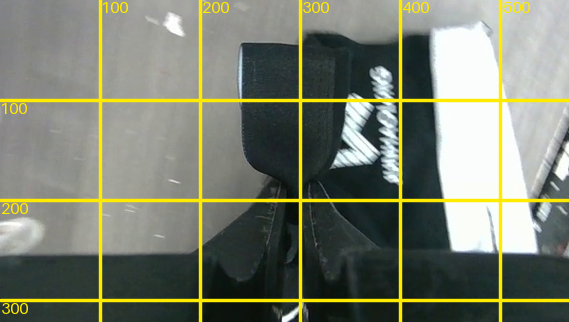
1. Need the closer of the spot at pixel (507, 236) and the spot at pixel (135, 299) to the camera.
The spot at pixel (135, 299).
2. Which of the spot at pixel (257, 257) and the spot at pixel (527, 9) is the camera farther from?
The spot at pixel (527, 9) is the farther one.
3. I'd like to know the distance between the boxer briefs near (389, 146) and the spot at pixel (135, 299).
Roughly 0.168 m in a straight line.
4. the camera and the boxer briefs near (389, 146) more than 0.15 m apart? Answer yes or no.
Yes.
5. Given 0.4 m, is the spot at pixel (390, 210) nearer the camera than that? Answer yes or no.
Yes.
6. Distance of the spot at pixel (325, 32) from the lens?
The depth is 0.190 m.
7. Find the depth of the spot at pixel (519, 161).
Estimated at 0.181 m.
